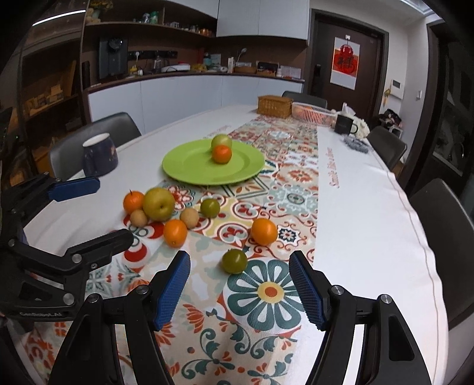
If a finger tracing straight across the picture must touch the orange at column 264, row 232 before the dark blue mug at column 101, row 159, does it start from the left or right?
Right

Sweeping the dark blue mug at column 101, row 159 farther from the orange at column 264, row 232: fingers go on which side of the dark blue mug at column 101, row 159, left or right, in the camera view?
Right

